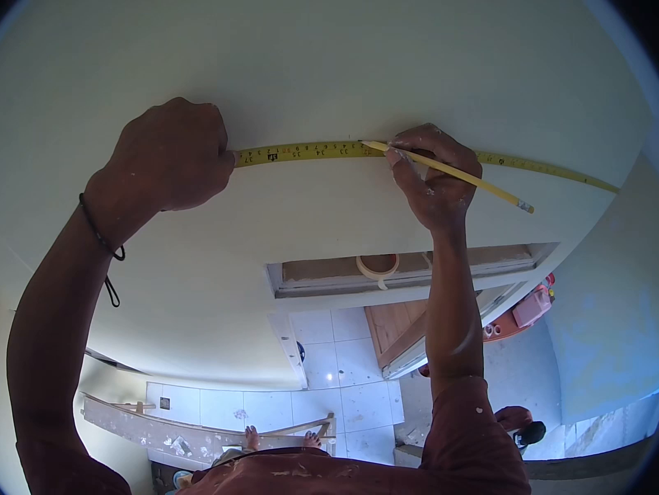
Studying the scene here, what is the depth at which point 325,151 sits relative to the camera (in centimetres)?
25.5

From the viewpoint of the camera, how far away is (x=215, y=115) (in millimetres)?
164

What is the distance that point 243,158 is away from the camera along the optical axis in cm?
24.4

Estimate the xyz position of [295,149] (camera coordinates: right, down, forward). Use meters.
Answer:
(-0.035, -0.103, 0.251)

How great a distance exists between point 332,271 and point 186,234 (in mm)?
315

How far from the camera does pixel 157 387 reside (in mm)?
2257

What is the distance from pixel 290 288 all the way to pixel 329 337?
92.78 inches

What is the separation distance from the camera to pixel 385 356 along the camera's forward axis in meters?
2.351

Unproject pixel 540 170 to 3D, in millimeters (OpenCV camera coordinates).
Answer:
(344, -127, 290)

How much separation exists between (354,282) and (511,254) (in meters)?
0.506

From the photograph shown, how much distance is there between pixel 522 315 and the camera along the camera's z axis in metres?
1.936

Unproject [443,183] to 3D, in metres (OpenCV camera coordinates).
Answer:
(0.110, -0.061, 0.222)

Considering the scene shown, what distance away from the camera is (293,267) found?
54.9 cm

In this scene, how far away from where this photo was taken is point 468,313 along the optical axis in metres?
0.294

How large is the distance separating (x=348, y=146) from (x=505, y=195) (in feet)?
0.547

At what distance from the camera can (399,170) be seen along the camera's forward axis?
22.1cm

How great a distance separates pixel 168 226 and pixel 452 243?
17.82 inches
